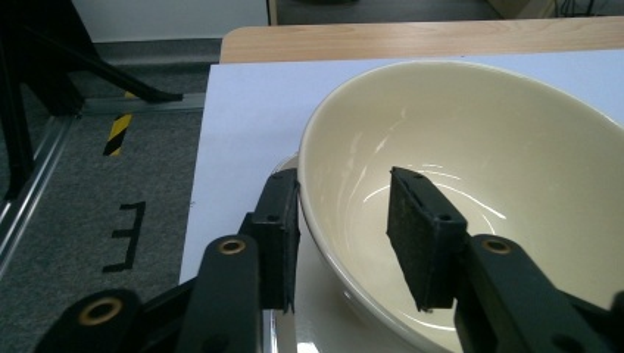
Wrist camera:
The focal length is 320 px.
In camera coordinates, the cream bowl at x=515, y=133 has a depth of 6 inches.
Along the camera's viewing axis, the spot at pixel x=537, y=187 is 5 inches out.
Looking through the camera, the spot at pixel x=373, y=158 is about 6 inches away.
